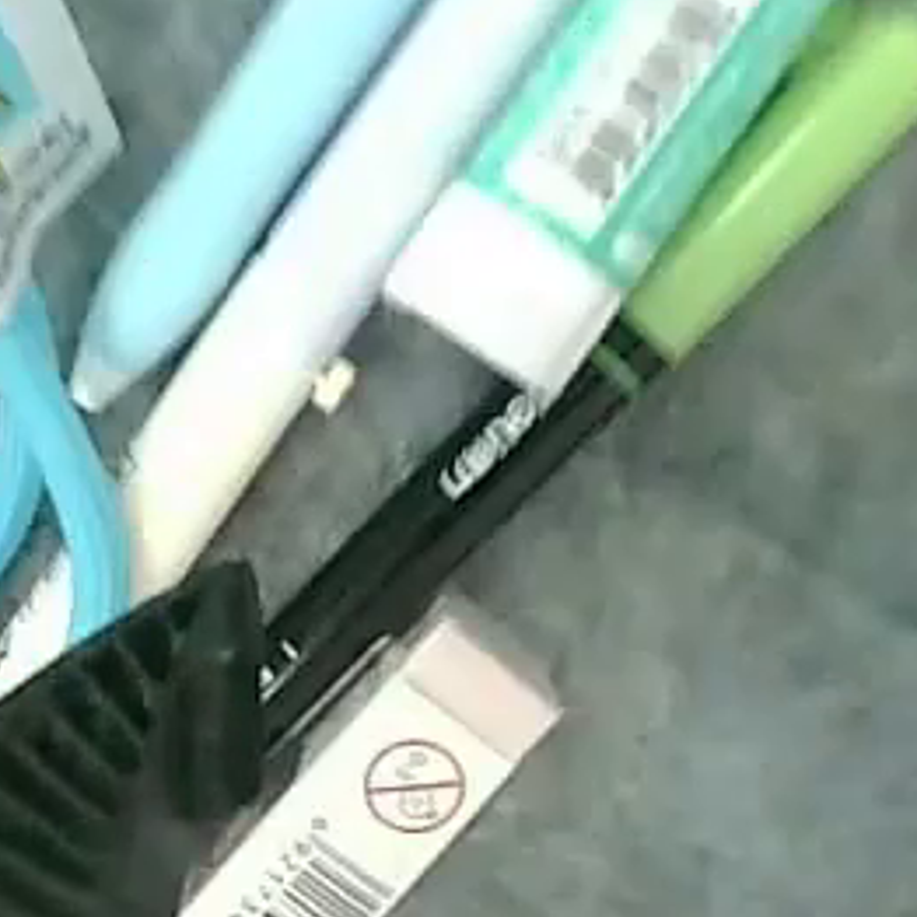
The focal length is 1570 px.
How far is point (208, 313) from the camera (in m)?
0.157
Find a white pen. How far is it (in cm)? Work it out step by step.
Location: (302, 299)
Endpoints: (380, 78), (472, 142)
Apparent size = √((472 − 380)² + (142 − 78)²) = 112 px
Actual size ≈ 1.1 cm
Distance = focal length × actual size / apparent size = 1570 × 1.1 / 112 = 15.4 cm
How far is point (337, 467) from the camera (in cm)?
16.4
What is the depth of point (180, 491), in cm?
15.5
